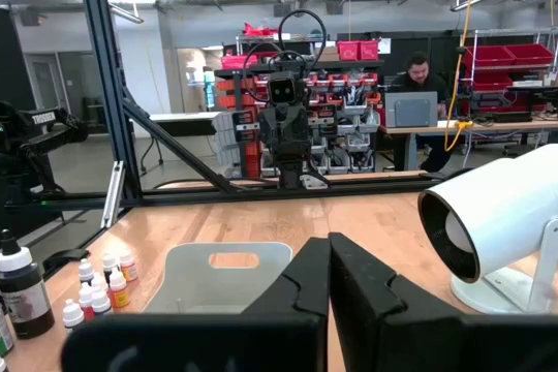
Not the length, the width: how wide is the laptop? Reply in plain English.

21.3 centimeters wide.

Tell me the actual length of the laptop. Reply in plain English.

33.5 centimeters, roughly.

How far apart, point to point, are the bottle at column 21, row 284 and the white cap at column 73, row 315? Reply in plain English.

Estimated: 6.3 centimeters.

